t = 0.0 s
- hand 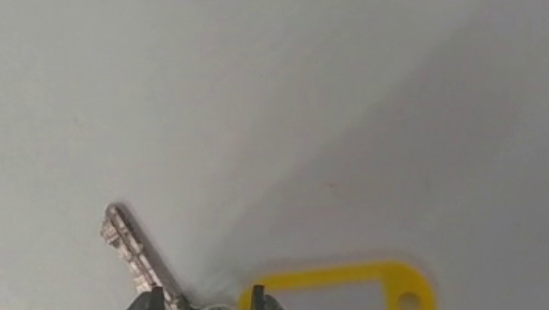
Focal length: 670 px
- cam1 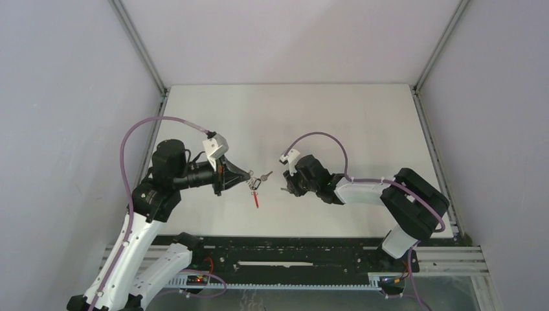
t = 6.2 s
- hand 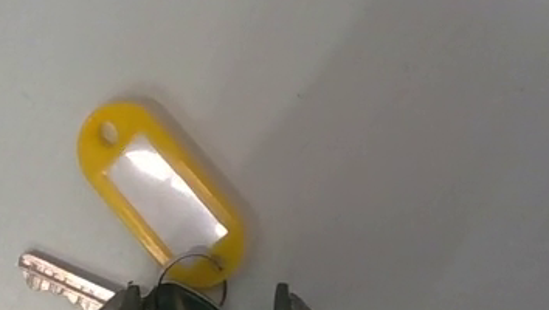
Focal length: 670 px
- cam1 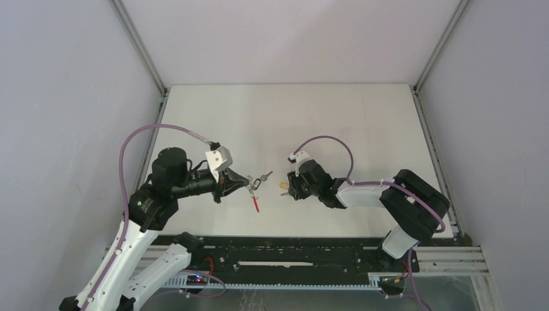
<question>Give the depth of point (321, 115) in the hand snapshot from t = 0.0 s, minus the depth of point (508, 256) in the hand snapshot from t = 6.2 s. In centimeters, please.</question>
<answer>2.3 centimeters.</answer>
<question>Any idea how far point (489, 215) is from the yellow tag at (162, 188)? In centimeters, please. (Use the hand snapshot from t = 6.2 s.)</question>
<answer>7.3 centimeters.</answer>
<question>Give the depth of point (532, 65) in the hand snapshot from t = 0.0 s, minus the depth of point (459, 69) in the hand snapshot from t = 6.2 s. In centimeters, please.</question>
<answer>2.3 centimeters.</answer>
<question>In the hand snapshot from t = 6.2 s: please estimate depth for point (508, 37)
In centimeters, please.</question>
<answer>15.1 centimeters.</answer>
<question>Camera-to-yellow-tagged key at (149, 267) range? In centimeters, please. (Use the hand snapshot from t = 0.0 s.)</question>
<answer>16.5 centimeters.</answer>
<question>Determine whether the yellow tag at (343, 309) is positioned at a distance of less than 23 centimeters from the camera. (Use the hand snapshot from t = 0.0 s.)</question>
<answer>Yes.</answer>
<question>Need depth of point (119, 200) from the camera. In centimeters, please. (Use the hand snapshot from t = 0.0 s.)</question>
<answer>16.7 centimeters.</answer>
